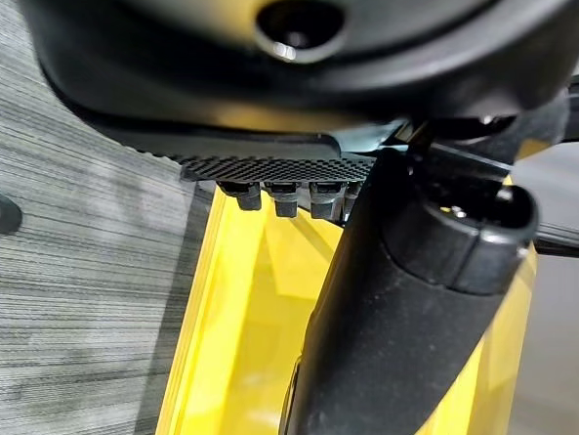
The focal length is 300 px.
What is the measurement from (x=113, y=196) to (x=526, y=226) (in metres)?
0.645

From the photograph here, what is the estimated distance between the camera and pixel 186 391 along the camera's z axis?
462 mm

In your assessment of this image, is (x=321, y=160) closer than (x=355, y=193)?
Yes

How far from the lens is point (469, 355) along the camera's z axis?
2.57 inches

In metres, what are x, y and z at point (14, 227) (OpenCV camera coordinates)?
(-0.434, 0.017, 0.488)

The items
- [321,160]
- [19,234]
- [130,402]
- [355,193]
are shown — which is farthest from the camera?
[130,402]

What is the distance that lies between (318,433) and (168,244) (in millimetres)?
629

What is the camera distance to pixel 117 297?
593mm

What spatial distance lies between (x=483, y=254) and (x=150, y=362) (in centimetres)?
74.8

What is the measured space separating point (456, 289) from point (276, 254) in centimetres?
50.3

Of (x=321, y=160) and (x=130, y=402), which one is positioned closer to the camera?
(x=321, y=160)

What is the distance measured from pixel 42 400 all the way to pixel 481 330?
0.730 metres

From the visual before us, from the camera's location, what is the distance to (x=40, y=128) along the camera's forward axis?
50.7cm

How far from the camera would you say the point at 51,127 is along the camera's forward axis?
20.29 inches

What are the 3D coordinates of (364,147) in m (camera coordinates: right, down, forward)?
(0.018, -0.016, 0.068)

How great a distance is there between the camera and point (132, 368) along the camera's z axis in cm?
61.8

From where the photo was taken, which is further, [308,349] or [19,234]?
[19,234]

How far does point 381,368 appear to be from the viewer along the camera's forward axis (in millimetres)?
69

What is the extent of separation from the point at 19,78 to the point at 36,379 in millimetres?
497

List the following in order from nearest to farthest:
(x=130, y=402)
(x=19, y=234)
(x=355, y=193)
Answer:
(x=355, y=193) < (x=19, y=234) < (x=130, y=402)

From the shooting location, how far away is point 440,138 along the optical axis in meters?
0.057

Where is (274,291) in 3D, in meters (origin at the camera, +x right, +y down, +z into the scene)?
(-0.028, 0.144, 0.558)

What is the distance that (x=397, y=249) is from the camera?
0.059 m
